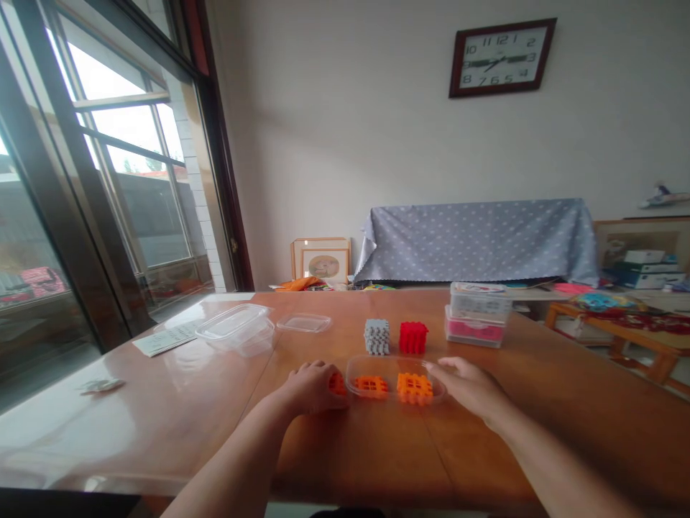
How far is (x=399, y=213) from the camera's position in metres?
1.577

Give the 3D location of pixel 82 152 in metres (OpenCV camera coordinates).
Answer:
(-0.825, -0.447, 0.663)

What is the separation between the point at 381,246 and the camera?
65.13 inches

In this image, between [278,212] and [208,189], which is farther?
[278,212]

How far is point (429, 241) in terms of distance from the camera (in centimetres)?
166.0

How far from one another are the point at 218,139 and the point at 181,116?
10.78 inches

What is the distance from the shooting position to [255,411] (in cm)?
28.5

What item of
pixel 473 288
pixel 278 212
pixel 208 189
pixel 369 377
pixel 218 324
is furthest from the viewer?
pixel 278 212

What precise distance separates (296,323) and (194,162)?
63.19 inches

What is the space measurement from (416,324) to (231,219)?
149.9 cm

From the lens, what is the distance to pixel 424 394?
38.9cm

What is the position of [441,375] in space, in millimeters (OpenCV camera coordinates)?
(154, 252, 380)

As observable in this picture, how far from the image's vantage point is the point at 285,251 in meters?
1.926

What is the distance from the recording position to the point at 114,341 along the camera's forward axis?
2.515 ft

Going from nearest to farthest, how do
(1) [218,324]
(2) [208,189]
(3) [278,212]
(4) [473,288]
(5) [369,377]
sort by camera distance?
1. (5) [369,377]
2. (1) [218,324]
3. (4) [473,288]
4. (2) [208,189]
5. (3) [278,212]

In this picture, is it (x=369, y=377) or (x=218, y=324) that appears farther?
(x=218, y=324)

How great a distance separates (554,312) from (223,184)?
2388 mm

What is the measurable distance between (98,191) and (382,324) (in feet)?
3.502

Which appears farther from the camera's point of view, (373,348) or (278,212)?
(278,212)

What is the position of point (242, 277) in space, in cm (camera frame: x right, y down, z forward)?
(-81.9, 19.9, 173.6)

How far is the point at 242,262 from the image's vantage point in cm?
168.4

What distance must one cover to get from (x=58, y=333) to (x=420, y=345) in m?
1.320

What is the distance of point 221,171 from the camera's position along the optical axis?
4.736 feet
